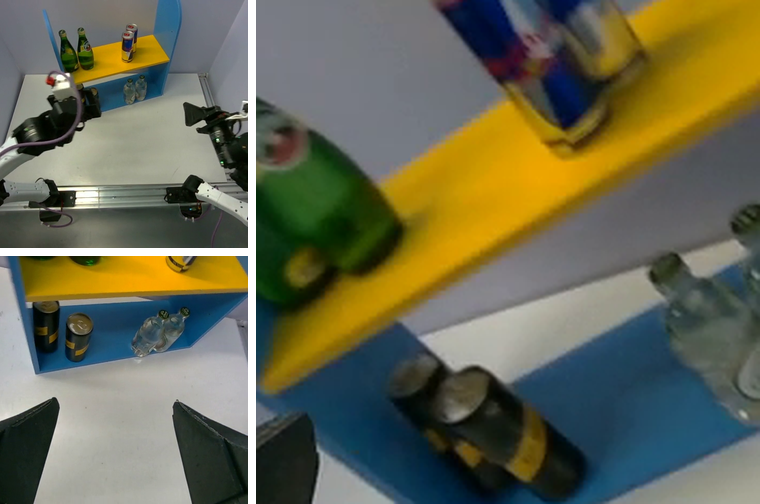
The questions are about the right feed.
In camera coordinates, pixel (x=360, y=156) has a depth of 0.910m.
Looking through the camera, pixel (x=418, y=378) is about 0.731m away.
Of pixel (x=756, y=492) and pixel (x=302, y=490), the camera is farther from pixel (x=756, y=492).
